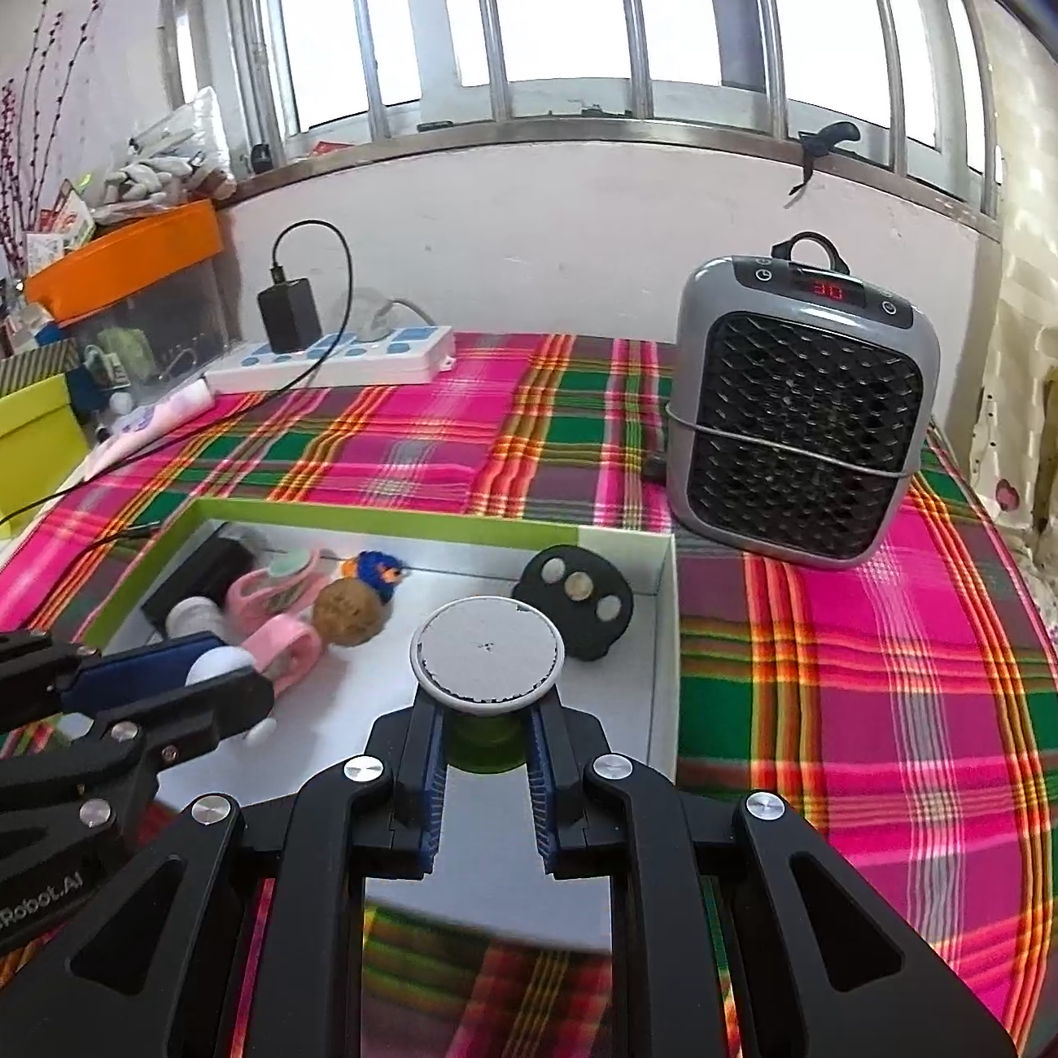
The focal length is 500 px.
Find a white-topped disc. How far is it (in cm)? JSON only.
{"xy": [485, 655], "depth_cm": 10.5}
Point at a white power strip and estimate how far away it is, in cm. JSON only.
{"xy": [413, 354], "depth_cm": 37.5}
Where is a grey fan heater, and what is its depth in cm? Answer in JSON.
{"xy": [806, 373], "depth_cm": 14.9}
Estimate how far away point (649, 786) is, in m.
0.07
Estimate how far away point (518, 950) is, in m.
0.11
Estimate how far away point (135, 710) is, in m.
0.10
